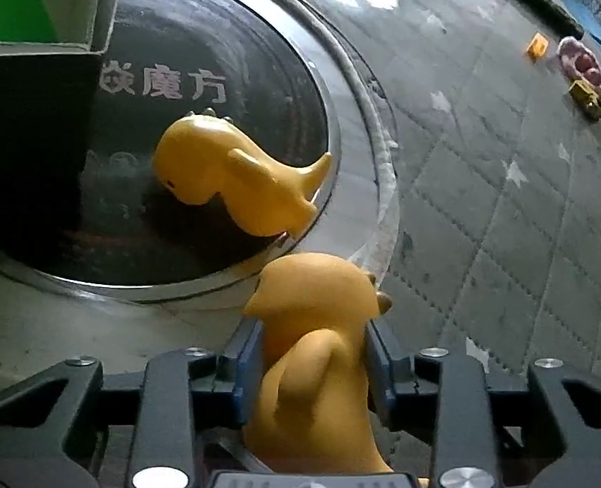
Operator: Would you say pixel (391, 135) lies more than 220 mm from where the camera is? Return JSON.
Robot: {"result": true}
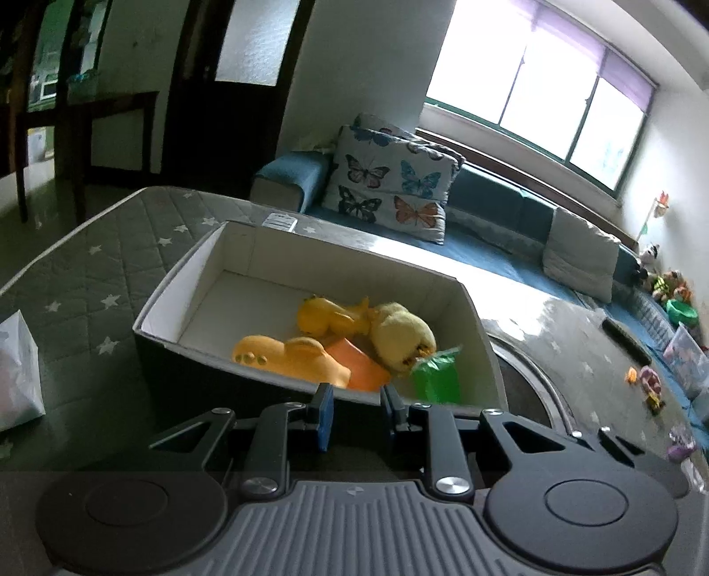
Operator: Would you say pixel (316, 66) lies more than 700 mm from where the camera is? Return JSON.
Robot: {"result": true}
